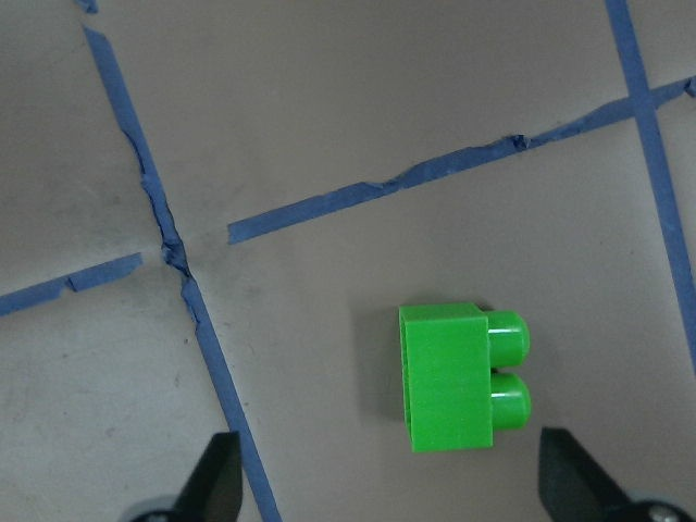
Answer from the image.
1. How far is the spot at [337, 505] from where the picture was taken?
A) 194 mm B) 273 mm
B) 273 mm
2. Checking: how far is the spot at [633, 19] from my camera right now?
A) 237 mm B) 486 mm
A) 237 mm
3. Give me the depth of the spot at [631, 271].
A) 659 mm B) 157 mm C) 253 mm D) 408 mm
C) 253 mm
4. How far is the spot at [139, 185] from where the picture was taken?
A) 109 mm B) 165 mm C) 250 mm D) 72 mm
C) 250 mm
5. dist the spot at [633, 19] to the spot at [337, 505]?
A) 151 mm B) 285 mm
B) 285 mm
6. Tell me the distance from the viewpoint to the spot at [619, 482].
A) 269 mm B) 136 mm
A) 269 mm
